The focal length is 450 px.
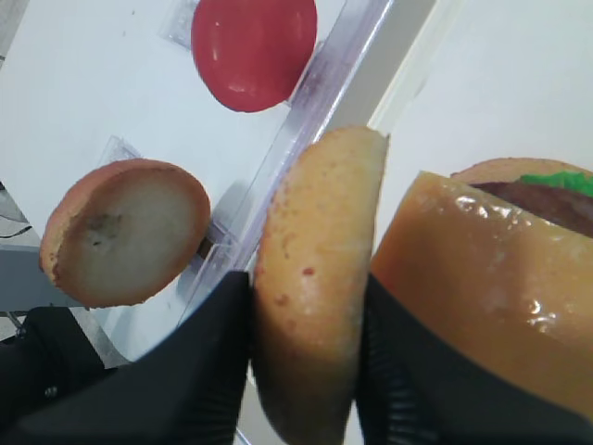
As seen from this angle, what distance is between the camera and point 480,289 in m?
0.153

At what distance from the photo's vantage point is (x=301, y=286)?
9.8cm

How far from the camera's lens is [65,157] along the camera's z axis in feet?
1.396

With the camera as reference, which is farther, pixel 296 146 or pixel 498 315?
pixel 296 146

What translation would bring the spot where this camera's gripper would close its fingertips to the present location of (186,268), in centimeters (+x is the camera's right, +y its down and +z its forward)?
(-7.8, 1.7, 19.3)

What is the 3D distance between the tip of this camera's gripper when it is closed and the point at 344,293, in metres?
0.028

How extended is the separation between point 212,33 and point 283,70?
46 millimetres

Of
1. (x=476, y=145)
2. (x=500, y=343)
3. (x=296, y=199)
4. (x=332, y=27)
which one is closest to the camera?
(x=296, y=199)

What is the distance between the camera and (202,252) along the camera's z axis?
0.305 meters

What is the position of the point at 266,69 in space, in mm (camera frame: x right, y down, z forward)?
(-18, -75, 246)

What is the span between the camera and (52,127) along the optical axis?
446mm

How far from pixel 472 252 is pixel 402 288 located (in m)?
0.028

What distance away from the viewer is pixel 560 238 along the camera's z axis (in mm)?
145

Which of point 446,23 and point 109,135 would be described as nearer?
point 446,23

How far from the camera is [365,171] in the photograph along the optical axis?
10.6 cm

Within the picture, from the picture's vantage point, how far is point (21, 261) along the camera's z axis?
0.932m

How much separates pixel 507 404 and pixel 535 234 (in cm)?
10.2

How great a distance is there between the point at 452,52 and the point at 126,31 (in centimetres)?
29.3

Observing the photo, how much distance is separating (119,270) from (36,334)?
0.187 m

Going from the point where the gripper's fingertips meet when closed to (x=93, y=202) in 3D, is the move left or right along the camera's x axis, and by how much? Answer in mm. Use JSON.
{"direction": "left", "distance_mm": 104}

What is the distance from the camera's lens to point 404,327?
88mm

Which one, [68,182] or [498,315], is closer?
[498,315]

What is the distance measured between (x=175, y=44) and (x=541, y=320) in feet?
1.061

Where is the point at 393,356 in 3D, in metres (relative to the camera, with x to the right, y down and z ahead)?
(0.016, 0.025, 0.078)

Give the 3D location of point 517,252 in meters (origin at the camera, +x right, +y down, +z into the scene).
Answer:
(0.072, 0.015, 0.150)

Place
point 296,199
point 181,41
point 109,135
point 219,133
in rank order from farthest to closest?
point 109,135 > point 181,41 > point 219,133 > point 296,199

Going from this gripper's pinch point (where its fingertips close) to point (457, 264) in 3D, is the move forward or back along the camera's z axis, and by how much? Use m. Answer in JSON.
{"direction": "forward", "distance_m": 0.036}
